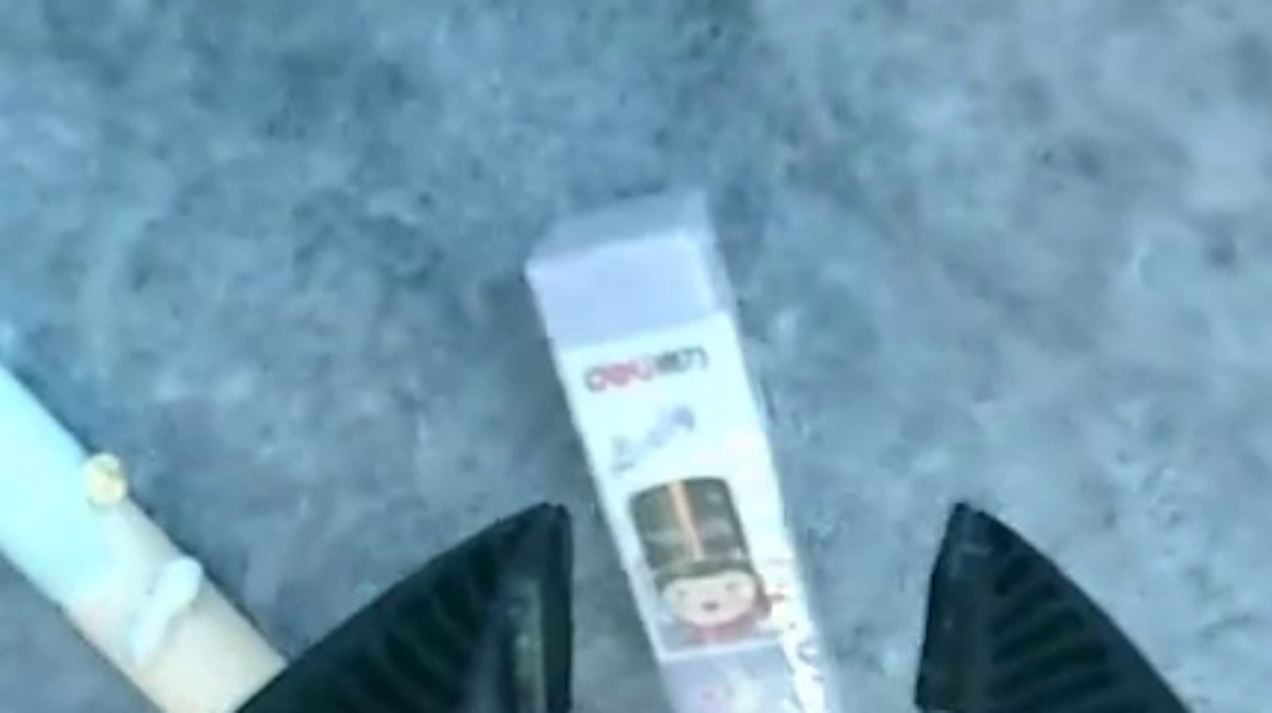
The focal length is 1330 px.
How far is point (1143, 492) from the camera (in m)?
0.14
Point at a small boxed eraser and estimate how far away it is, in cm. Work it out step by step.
Position in the image: (631, 288)
Endpoints: (610, 526), (777, 475)
Apparent size = √((777 − 610)² + (526 − 475)²) = 175 px
Physical size ≈ 1.6 cm
Depth = focal length × physical size ÷ apparent size = 1330 × 1.6 ÷ 175 = 12.2 cm
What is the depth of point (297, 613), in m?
0.14
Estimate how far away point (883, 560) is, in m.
0.14
